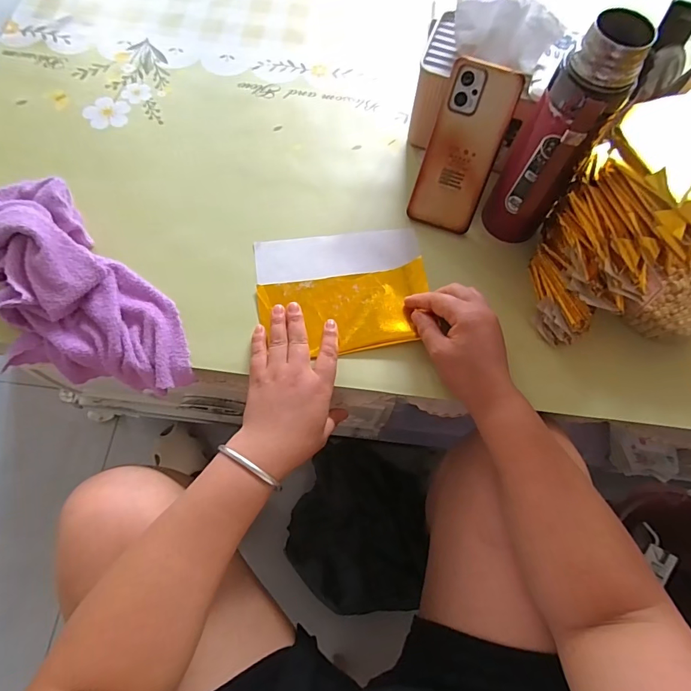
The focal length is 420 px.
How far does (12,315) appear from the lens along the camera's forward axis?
17.00 inches

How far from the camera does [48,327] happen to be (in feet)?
1.398

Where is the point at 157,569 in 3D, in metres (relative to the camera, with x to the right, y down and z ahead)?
(-0.141, 0.169, 0.311)

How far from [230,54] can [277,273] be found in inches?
14.19

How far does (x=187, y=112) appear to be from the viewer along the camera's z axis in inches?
22.28

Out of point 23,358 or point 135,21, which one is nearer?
point 23,358

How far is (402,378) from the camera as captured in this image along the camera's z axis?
43.0cm

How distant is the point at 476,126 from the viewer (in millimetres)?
461

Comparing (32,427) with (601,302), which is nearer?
(601,302)

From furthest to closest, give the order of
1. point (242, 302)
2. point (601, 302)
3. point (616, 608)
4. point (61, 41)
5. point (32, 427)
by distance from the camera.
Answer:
point (32, 427), point (61, 41), point (242, 302), point (601, 302), point (616, 608)

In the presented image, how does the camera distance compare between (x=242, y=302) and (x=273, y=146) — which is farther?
(x=273, y=146)

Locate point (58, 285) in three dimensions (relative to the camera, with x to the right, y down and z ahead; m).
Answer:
(-0.275, -0.057, 0.411)

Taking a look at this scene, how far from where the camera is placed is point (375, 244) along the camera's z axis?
0.499 m

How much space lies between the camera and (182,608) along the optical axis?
0.311 meters

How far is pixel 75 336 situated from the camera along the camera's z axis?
1.414 feet

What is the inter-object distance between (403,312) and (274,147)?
280 mm

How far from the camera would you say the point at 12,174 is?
49.9cm

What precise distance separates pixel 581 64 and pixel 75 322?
0.509m

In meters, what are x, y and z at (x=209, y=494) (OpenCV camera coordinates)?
(-0.110, 0.122, 0.339)

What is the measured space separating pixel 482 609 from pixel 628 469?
0.467m

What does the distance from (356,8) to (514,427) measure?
662 millimetres

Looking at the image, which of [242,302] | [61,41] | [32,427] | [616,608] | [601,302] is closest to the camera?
[616,608]

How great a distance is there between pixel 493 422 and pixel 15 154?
2.026ft
